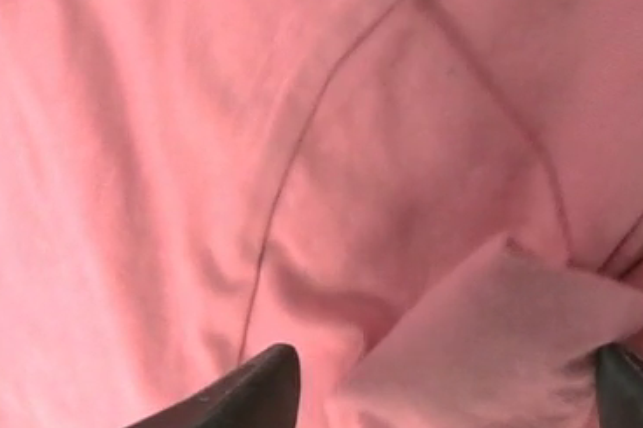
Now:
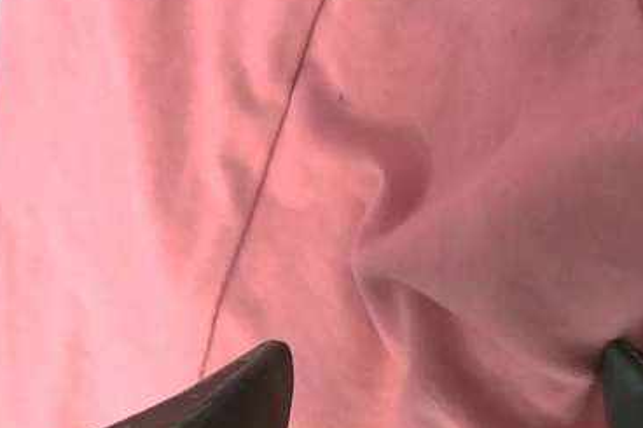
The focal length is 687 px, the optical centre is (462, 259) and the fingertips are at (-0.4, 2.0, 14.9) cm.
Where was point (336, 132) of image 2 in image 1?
[305, 302]
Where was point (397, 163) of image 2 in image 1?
[364, 322]
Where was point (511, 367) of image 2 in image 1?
out of view
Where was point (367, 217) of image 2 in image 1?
[341, 370]
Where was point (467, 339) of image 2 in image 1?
out of view
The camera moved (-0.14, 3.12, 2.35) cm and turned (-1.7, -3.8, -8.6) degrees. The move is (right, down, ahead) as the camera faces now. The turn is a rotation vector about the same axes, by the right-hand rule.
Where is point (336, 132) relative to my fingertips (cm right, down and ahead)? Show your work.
Match in image 1: (305, 302)
Lens distortion: small
Without the rotation = (305, 302) rotated by (1.7, 3.8, 8.6) degrees = (349, 261)
Disparity in y = 261 - 132 = 129 px
Pixels from centre = 261 - 259 = 2 px
Depth = (focal length × move down - pixels from centre × move ahead) / disparity = (687 × 3.12 - 2 × 2.35) / 129 = (2143.44 - 4.7) / 129 = 2138.74 / 129 = 16.6 cm
Right of the camera = (x - centre x) × depth / focal length = (336 - 462) × 16.6 / 687 = -3.0 cm
Down from the camera = (y - centre y) × depth / focal length = (132 - 259) × 16.6 / 687 = -3.1 cm
Offset = (right, down, depth) - fingertips = (-3.0, -3.1, 16.6) - (-0.4, 2.0, 14.9) = (-2.6, -5.1, 1.7) cm
Between the fingers? no
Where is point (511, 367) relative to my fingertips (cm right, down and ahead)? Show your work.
Match in image 1: out of view, so can't triangulate
Depth ≈ 14.9 cm
Right of the camera = (x - centre x) × depth / focal length = (511 - 462) × 14.9 / 687 = 1.1 cm
Down from the camera = (y - centre y) × depth / focal length = (367 - 259) × 14.9 / 687 = 2.3 cm
Offset = (right, down, depth) - fingertips = (1.1, 2.3, 14.9) - (-0.4, 2.0, 14.9) = (1.5, 0.3, 0.0) cm
Between the fingers? yes
